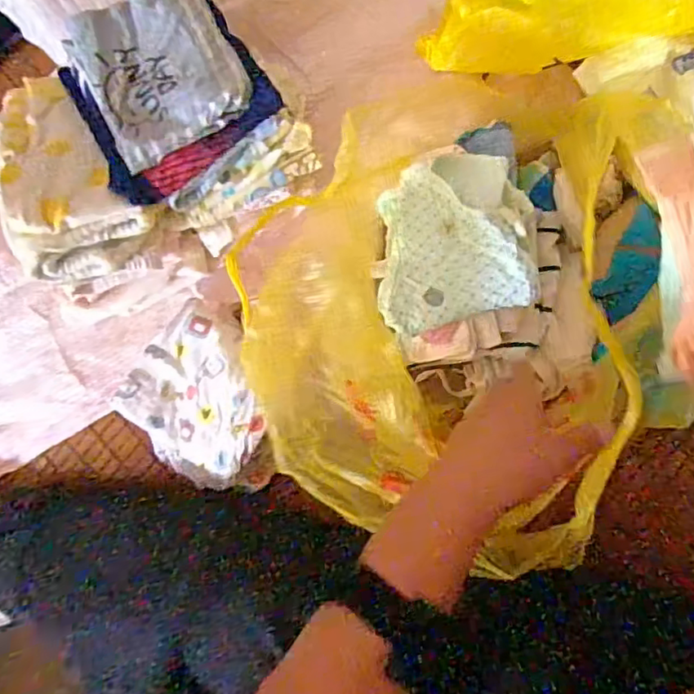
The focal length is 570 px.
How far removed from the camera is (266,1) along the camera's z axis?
649 millimetres

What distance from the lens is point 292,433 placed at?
0.406 metres

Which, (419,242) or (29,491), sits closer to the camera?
(419,242)

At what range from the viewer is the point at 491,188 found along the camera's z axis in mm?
455

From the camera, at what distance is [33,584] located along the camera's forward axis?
2.154 feet

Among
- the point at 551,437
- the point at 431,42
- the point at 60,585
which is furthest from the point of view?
the point at 60,585

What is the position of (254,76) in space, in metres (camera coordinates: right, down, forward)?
(-0.084, -0.251, 0.516)

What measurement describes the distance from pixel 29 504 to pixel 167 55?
471 mm

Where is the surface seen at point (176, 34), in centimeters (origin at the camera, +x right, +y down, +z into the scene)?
(-15.3, -28.6, 51.3)

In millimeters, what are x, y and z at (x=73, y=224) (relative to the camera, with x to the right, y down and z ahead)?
(-225, -106, 503)

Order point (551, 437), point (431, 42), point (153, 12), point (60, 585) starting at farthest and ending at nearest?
point (60, 585) → point (431, 42) → point (153, 12) → point (551, 437)

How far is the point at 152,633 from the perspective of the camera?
0.658m

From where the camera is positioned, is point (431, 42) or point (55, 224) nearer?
point (55, 224)

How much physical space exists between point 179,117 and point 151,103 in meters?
0.033

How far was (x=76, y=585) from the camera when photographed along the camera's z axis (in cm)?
65.9

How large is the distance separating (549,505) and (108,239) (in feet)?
1.414

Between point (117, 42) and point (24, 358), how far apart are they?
35.5 cm

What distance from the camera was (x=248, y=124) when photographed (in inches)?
19.89

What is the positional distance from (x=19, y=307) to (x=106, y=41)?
317 mm

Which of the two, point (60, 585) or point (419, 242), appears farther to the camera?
point (60, 585)

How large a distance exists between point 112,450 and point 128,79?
37.7 cm

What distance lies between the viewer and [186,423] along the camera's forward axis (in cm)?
57.3

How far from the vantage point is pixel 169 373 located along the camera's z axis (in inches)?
22.87
